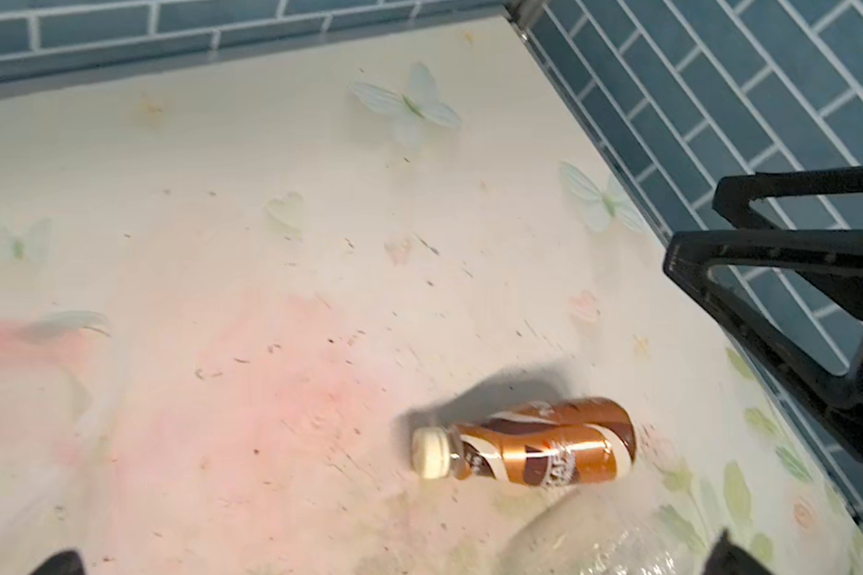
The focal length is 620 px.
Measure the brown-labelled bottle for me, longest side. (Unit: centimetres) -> around 16.9 cm
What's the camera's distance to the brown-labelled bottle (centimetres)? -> around 44.7 cm
